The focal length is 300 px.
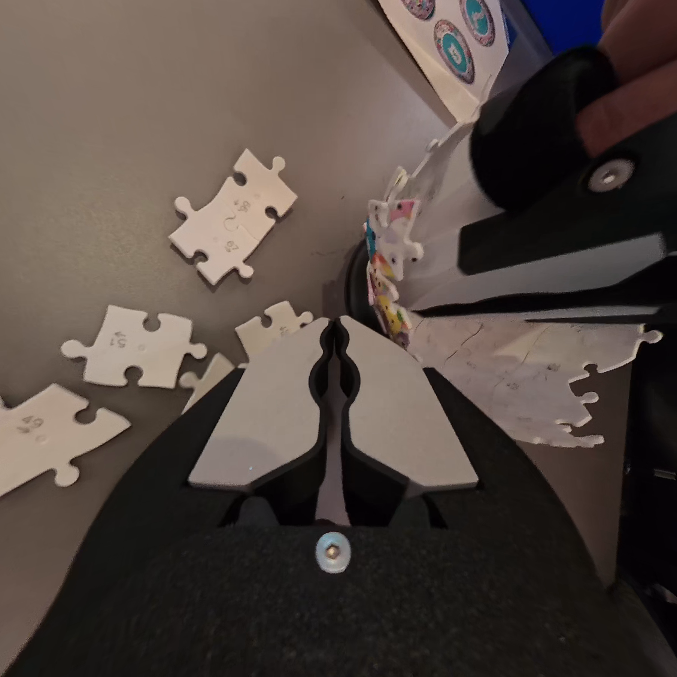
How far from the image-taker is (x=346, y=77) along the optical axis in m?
0.171

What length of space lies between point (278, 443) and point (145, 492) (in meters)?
0.028

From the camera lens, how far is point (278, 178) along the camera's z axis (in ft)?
0.459

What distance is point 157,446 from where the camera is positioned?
0.070 meters

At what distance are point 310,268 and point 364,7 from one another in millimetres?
167

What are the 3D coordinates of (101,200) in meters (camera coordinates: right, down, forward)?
(-0.084, -0.049, 0.108)

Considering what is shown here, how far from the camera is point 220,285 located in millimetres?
127

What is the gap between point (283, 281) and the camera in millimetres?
141

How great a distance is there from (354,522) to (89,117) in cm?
20.0

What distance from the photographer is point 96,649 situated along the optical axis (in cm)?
3.9

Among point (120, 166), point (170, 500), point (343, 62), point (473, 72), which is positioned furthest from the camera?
point (473, 72)

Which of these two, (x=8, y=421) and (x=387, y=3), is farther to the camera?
(x=387, y=3)

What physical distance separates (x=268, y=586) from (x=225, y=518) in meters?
0.017

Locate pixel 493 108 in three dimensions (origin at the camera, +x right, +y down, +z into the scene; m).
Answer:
(0.034, -0.050, 0.066)

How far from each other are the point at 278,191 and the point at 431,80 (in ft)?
0.514

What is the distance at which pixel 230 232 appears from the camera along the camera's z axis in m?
0.128

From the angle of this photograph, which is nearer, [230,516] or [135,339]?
[230,516]

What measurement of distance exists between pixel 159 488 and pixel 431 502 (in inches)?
2.18

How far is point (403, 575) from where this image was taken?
0.150 feet

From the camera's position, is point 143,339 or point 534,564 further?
point 143,339

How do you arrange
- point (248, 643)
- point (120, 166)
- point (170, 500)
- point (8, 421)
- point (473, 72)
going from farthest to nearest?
point (473, 72) > point (120, 166) > point (8, 421) > point (170, 500) > point (248, 643)

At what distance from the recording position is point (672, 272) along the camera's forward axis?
3.40 inches

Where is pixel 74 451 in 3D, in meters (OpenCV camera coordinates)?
(-0.085, 0.037, 0.097)
